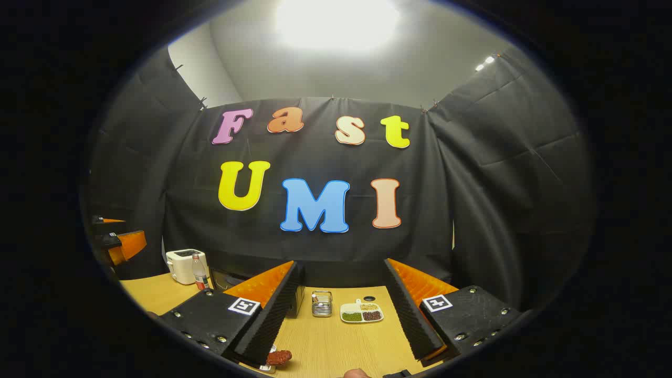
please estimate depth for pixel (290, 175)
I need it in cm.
82 cm
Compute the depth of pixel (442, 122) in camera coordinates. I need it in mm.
852 mm
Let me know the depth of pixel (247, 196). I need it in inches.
31 in
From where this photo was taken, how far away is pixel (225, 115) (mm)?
927 mm
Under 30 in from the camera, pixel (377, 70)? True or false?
false
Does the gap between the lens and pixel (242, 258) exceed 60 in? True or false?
false
